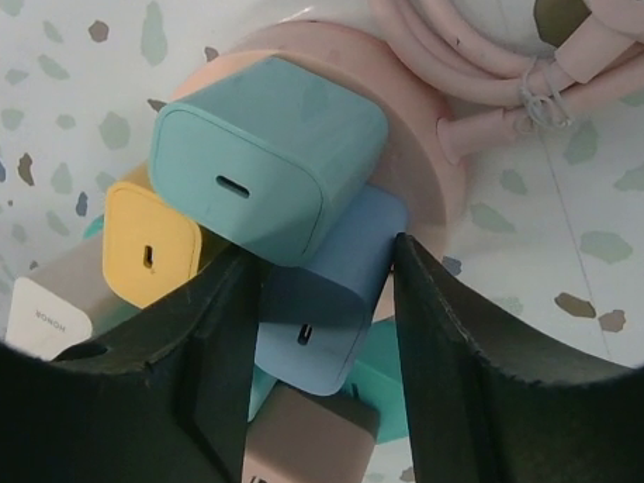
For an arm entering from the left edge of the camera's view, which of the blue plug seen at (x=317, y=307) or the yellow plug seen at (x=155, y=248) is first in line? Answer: the yellow plug
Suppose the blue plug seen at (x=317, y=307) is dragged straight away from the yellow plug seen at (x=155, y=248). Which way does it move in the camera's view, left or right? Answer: right
